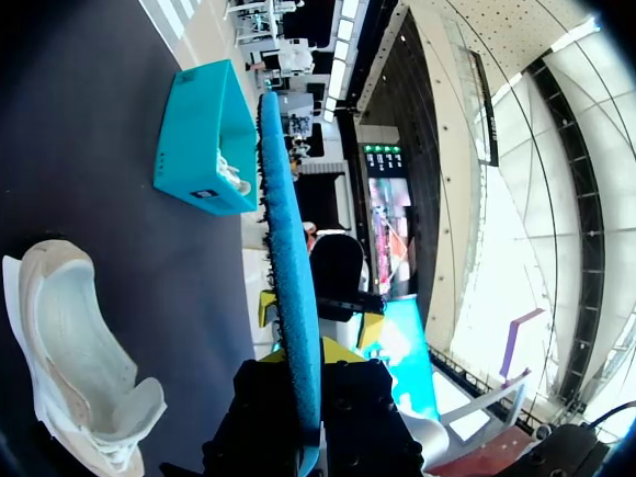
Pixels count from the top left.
Q: Is distance camera to the surface at 439,152 smaller than 7 m?
A: yes
Q: Please report the distance between the lens and the surface at 192,373. In m, please. Number only.
A: 0.40
Q: I'd like the distance from the camera to the surface at 500,172. In m, please. Number only.
A: 4.00
Q: Judging from the image, how far is the surface at 186,136 from the surface at 192,373? In m, please. Number only.
A: 0.50
Q: Let me check the distance from the surface at 491,165 to the surface at 500,172. In m, please. Number only.
A: 0.40
Q: Which is nearer to us in this shot, the surface at 280,66 or the surface at 186,136?
A: surface at 186,136
Q: Which is nearer in depth, the surface at 375,215 or the surface at 491,165?
A: surface at 491,165
Q: How much distance lies between the surface at 280,66 and the surface at 439,152, point to point? In m, please. Number only.
A: 4.67
